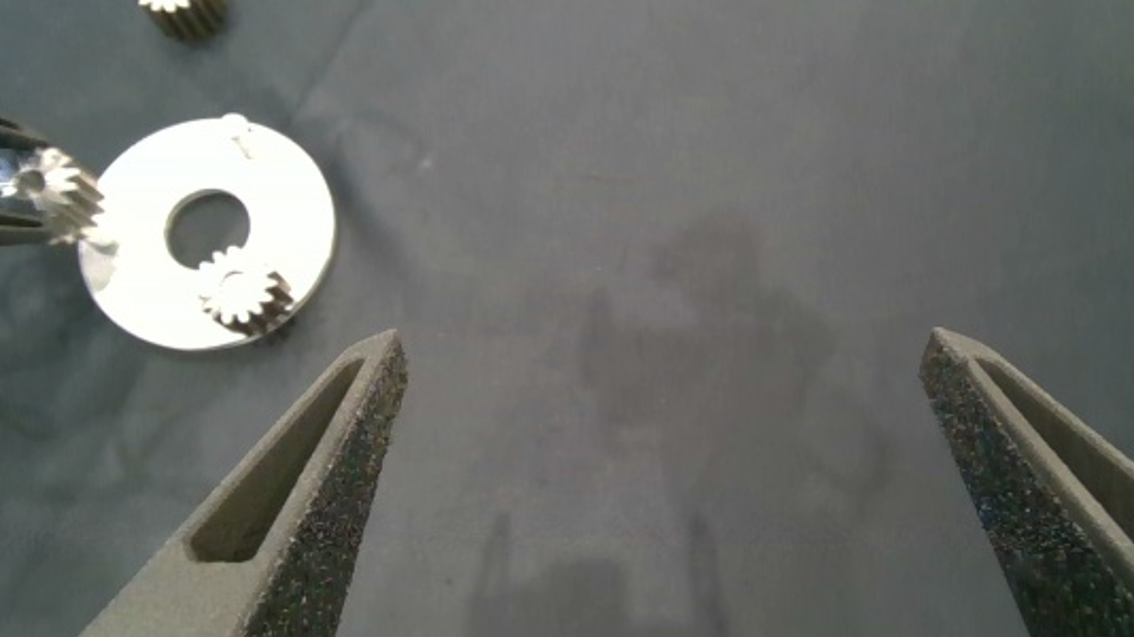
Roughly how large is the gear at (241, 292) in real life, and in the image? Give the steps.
True size ≈ 5.0 cm
Edges: (200, 265), (279, 318)
Size in the image = sqrt((279 - 200)^2 + (318 - 265)^2) = 95 px
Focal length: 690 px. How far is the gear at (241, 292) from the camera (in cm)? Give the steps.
Distance from the camera = focal length * true size / size in the image = 690 * 5.0 / 95 = 36.3 cm
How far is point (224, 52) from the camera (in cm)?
41.8
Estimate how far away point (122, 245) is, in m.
0.377
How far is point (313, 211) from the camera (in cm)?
38.7
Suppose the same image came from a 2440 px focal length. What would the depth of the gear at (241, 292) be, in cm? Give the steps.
Distance from the camera = focal length * true size / size in the image = 2440 * 5.0 / 95 = 128.4 cm
